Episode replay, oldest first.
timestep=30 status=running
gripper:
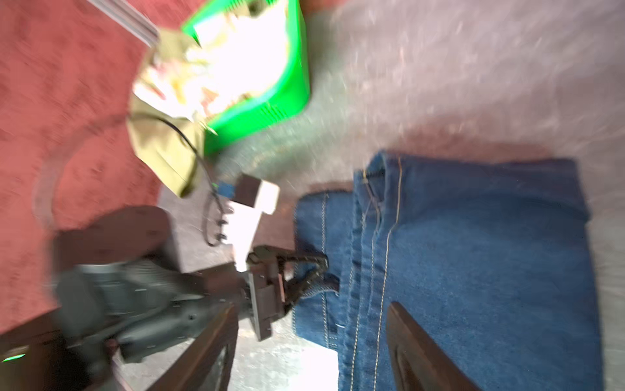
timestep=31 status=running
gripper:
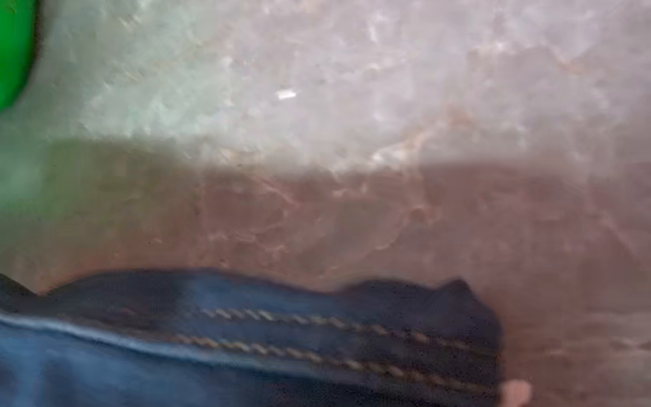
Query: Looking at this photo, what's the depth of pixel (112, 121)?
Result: 8.0 inches.
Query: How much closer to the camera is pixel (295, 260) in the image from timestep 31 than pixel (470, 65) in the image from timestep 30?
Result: 4.8 inches.
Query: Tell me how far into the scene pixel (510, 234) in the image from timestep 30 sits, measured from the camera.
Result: 6.9 inches.
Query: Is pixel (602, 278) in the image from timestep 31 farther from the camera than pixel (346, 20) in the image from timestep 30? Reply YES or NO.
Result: NO.
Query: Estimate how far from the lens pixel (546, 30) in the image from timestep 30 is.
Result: 9.0 inches.
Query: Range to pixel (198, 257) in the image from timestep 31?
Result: 6.1 inches.
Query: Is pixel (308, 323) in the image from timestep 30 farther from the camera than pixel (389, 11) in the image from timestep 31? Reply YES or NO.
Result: YES.
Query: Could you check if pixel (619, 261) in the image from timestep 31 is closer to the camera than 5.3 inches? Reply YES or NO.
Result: YES.
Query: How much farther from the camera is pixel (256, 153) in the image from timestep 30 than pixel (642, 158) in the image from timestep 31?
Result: 12.1 inches.
